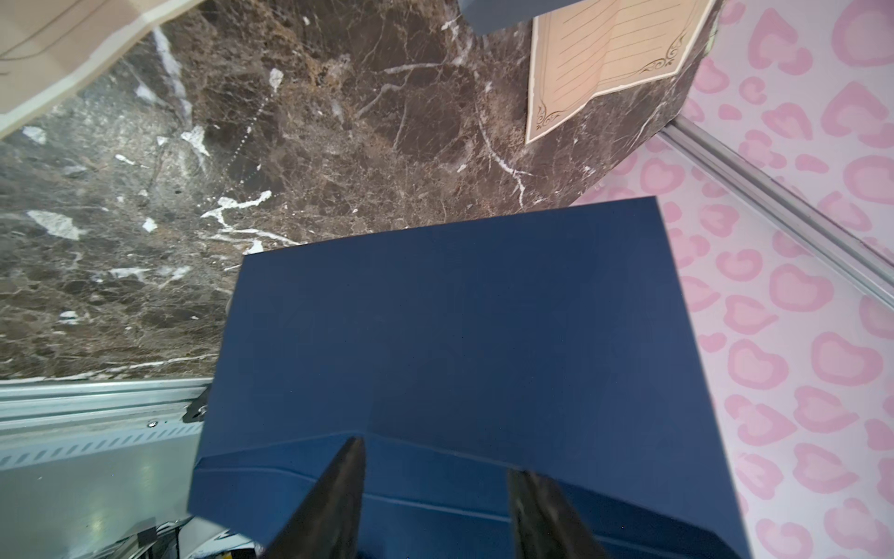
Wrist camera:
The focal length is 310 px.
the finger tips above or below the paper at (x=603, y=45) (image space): below
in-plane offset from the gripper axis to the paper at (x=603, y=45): right: 0.16 meters, up: 0.14 meters
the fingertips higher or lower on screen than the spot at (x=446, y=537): higher
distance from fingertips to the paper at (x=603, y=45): 0.37 meters
